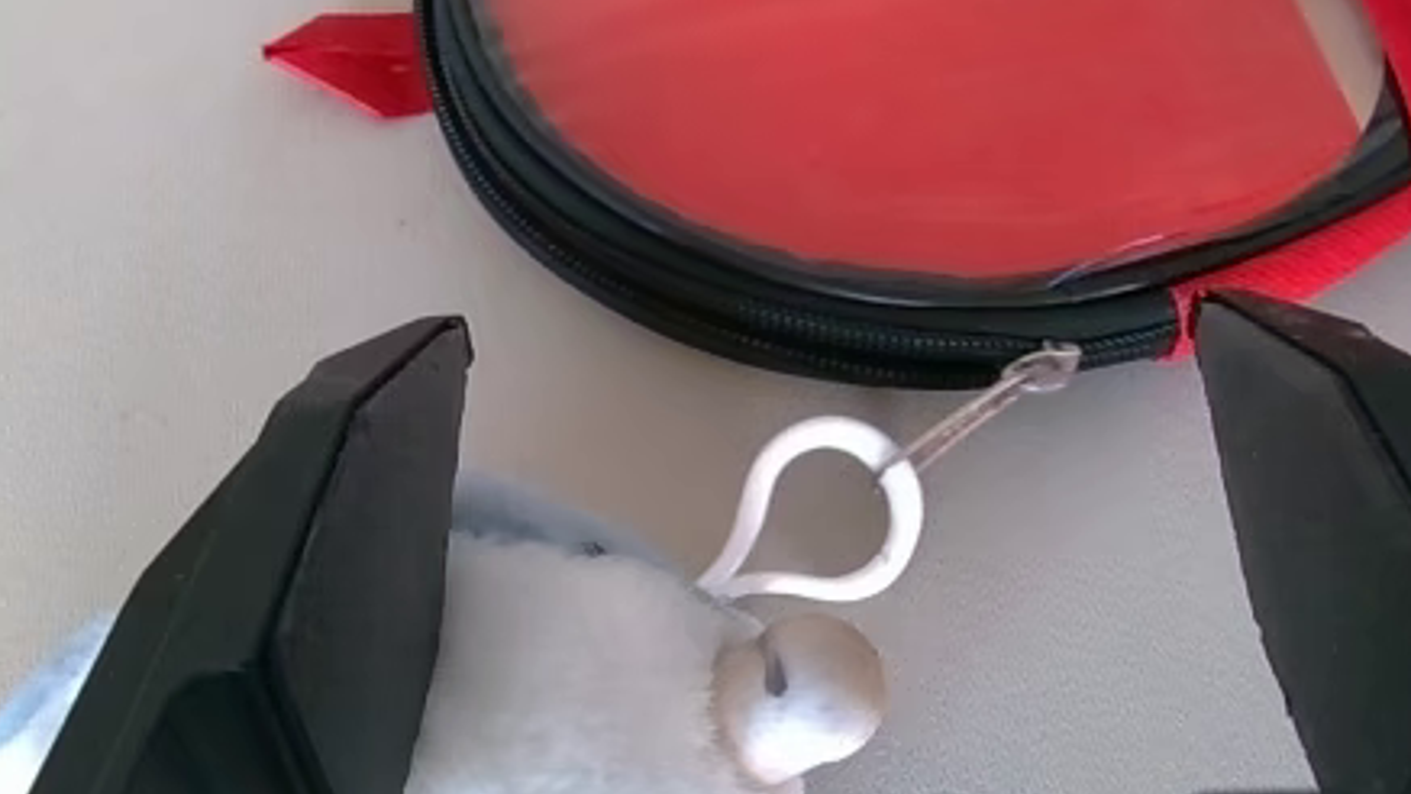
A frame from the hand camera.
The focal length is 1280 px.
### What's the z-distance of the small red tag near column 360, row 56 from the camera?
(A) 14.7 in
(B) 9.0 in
(B)

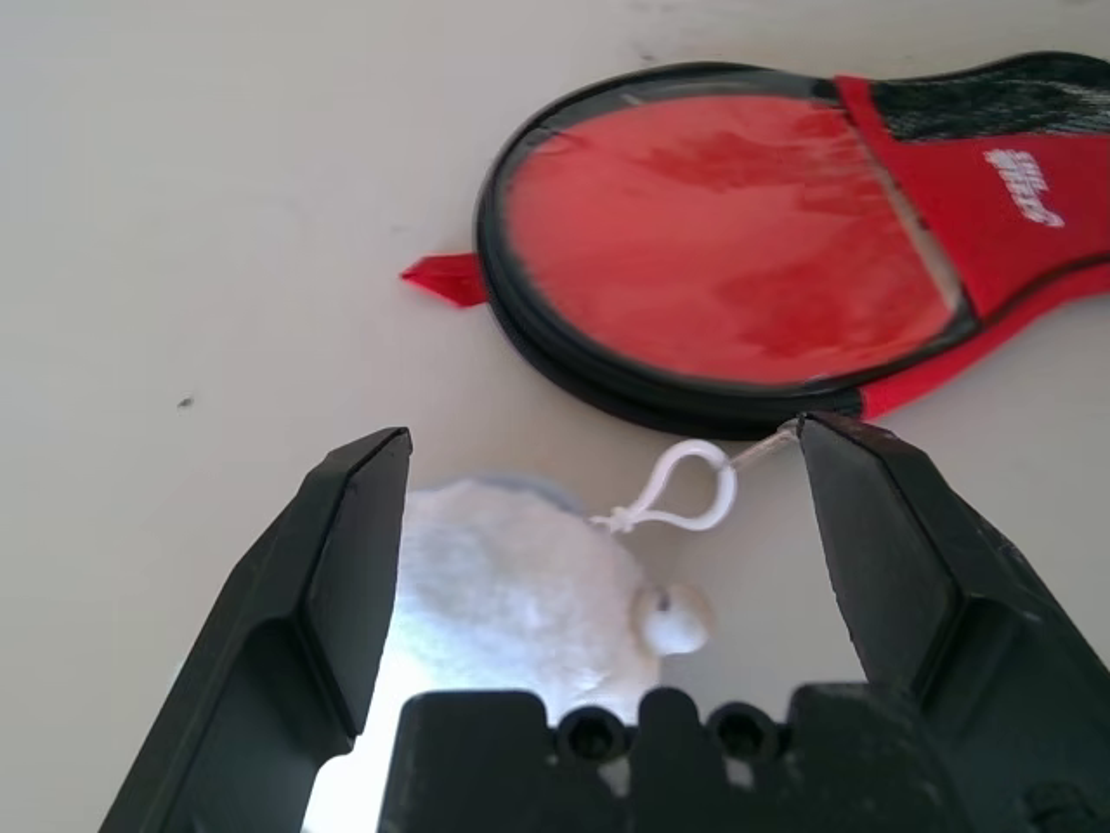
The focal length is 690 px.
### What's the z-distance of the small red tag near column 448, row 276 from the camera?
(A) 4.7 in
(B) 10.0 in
(B)

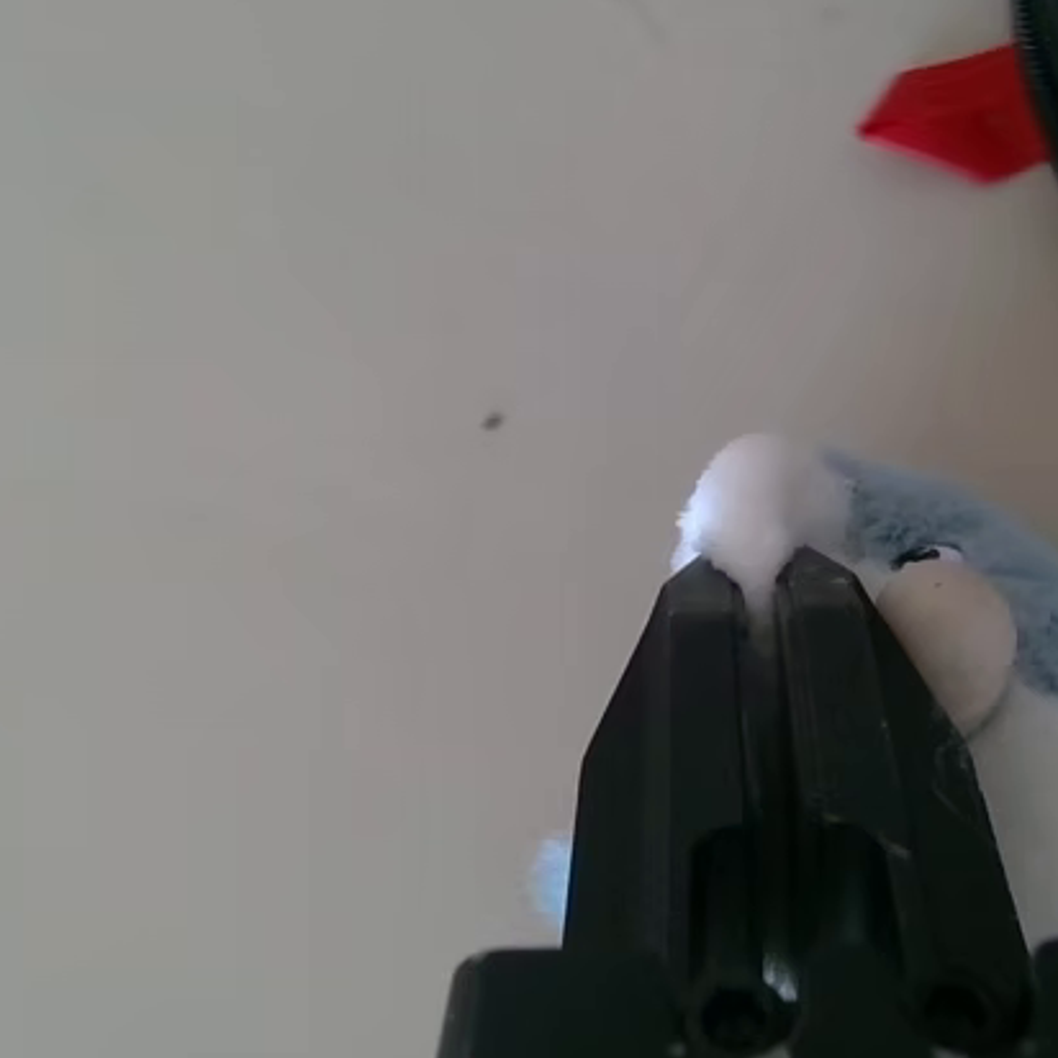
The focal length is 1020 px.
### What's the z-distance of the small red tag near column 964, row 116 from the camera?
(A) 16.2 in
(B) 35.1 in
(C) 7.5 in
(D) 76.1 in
(C)

